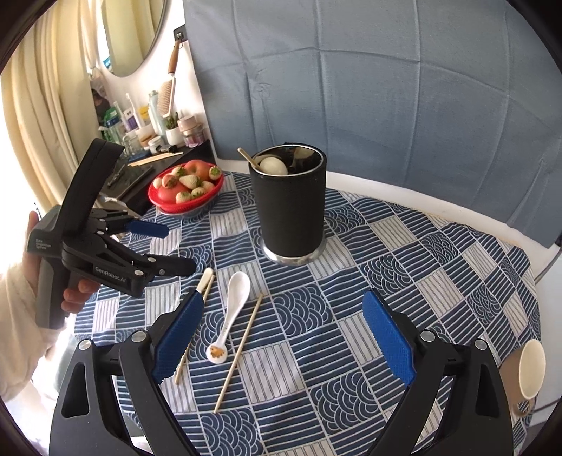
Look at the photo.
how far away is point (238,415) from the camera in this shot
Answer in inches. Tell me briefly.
Close to 7.6 inches.
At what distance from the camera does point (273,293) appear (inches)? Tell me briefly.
I'd estimate 12.5 inches.
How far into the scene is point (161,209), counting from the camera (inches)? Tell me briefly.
Roughly 16.6 inches from the viewpoint.
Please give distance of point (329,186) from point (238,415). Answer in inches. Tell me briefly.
Approximately 20.0 inches.
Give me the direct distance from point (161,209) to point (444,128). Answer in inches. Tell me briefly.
That's roughly 24.7 inches.
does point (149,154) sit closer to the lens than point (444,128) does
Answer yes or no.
No.
